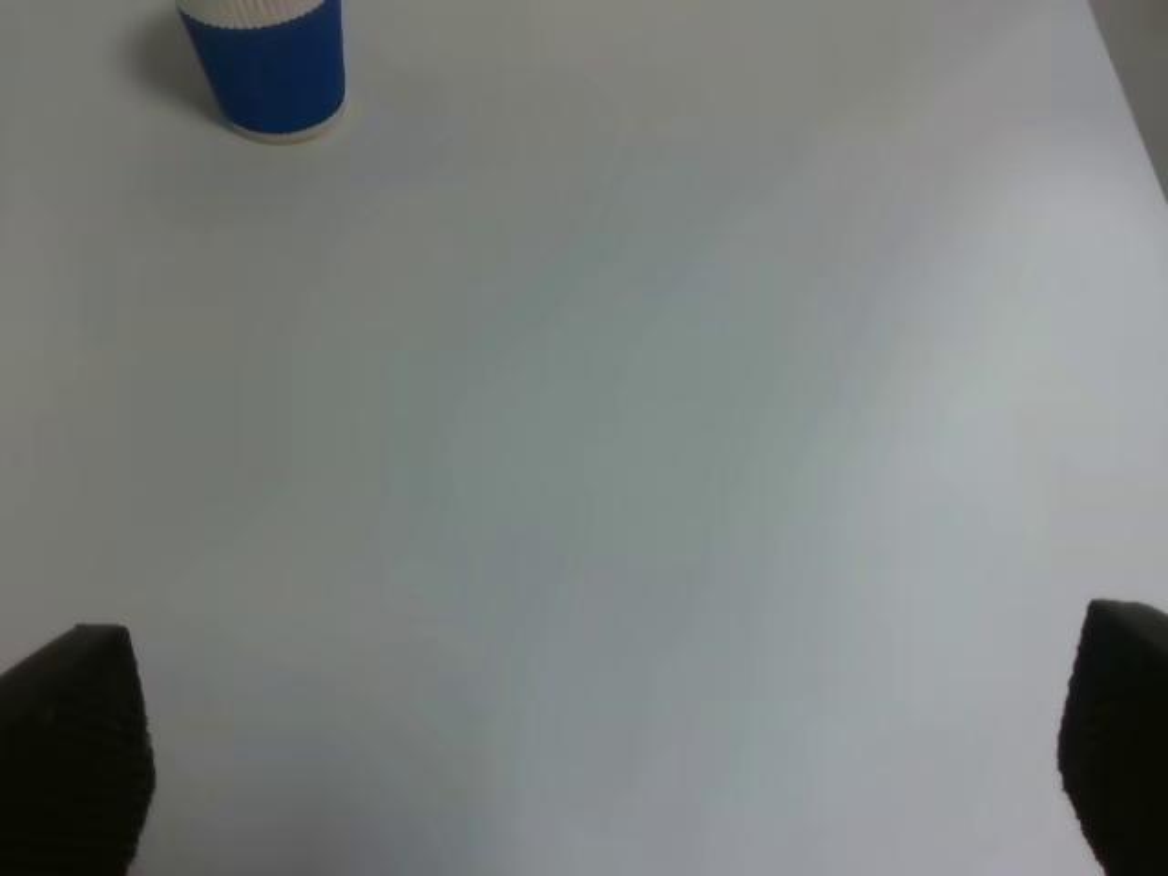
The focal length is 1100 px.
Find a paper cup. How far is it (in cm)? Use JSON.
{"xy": [269, 53], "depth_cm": 47.9}
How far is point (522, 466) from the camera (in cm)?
41.2
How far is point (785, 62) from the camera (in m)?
0.577
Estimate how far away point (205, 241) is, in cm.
48.1
